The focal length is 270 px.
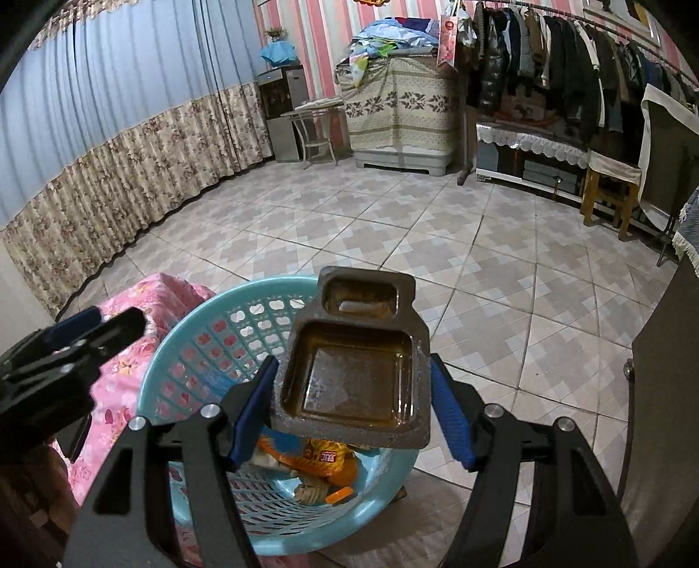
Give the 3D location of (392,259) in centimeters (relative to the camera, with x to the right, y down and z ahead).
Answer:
(16.7, -10.9, 107.3)

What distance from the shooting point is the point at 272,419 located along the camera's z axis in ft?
0.299

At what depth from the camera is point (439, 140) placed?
1525 millimetres

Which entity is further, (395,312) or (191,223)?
(191,223)

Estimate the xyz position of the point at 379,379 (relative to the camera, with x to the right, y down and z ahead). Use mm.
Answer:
(12, 41, 112)

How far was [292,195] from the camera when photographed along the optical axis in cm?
176.3

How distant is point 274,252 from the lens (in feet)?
4.067

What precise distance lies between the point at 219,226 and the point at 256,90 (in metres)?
1.741

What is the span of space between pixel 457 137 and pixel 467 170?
0.833ft

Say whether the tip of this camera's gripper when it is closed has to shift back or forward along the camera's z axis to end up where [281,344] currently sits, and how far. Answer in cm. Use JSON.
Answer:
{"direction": "forward", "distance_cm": 18.2}

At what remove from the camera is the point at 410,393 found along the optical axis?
0.100 metres

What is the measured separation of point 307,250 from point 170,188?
1790 mm

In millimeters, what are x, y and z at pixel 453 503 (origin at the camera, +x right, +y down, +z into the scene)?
(218, 463, 404)

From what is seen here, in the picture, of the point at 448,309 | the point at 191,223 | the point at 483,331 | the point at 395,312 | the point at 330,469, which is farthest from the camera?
the point at 191,223

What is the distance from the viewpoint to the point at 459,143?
1.646 metres

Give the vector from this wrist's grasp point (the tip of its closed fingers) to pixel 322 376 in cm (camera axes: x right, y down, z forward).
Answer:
(-1.4, 0.3, -1.7)

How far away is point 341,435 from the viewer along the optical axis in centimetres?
8.8

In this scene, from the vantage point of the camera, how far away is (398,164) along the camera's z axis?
1.794 metres

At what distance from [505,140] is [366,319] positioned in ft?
5.860

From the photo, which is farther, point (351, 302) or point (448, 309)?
point (448, 309)

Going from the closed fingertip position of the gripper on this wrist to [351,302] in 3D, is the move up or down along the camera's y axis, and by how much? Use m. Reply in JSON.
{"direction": "up", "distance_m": 0.028}

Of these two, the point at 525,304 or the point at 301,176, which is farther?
the point at 301,176

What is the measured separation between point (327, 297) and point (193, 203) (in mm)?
2590

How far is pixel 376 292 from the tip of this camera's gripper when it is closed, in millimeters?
36

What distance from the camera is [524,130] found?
1239mm

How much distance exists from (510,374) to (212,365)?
728mm

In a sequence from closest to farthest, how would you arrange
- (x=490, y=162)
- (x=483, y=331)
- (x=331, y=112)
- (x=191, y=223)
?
(x=483, y=331)
(x=490, y=162)
(x=191, y=223)
(x=331, y=112)
